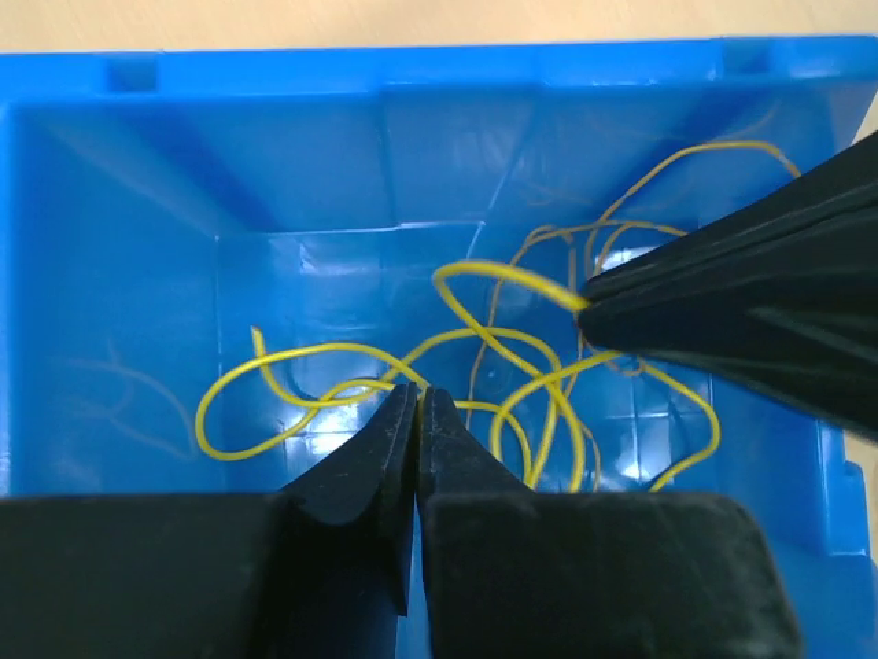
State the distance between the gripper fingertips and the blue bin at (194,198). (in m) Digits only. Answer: 0.096
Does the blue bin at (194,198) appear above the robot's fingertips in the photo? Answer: yes
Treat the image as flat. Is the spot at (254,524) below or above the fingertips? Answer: below
